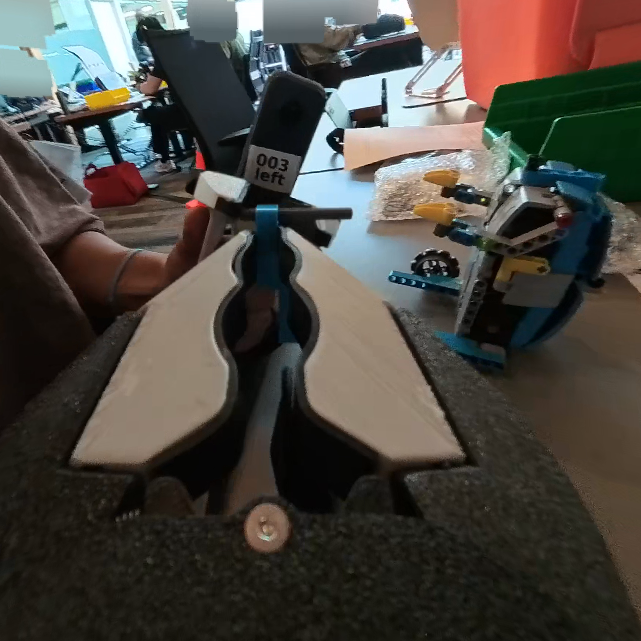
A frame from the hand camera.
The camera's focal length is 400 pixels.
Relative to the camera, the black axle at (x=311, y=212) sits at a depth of 16.3 centimeters.
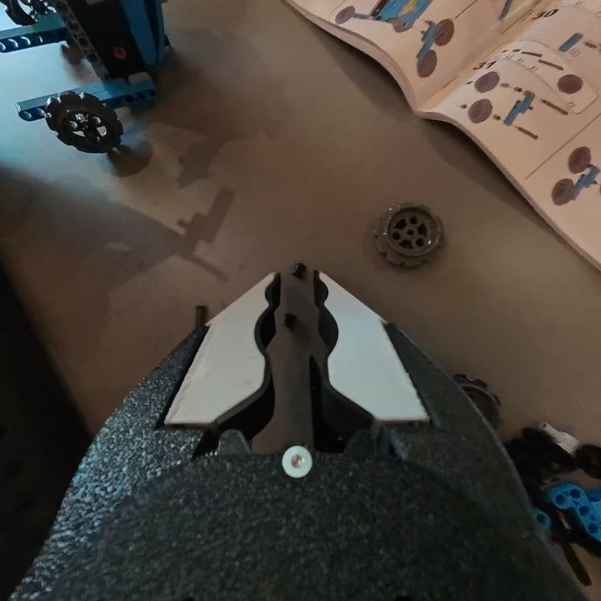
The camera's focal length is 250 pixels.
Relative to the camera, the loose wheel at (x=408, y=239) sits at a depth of 14.9 centimeters.
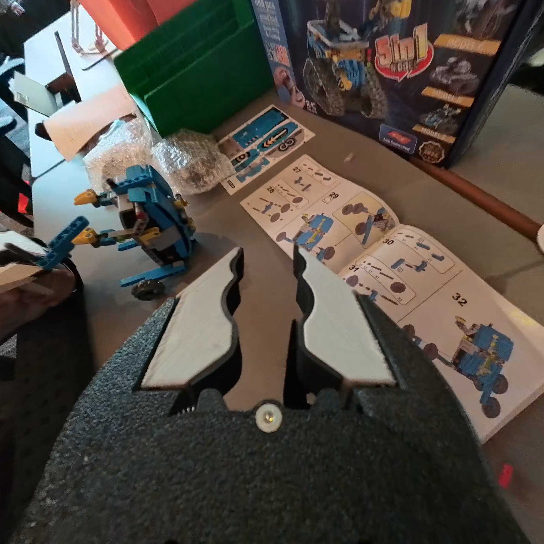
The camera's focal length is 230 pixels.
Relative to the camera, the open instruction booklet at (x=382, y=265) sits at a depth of 24.7 centimeters.
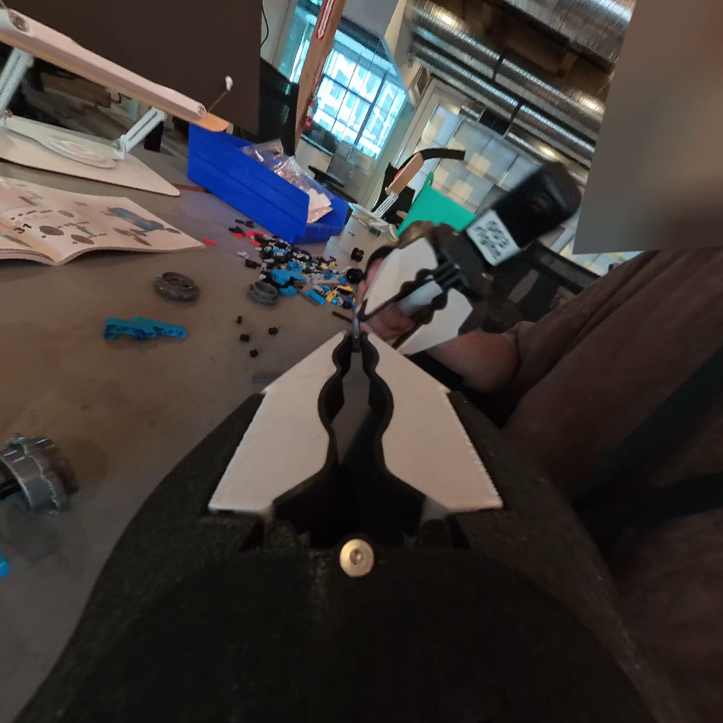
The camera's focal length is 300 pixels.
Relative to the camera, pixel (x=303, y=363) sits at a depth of 10.8 centimeters.
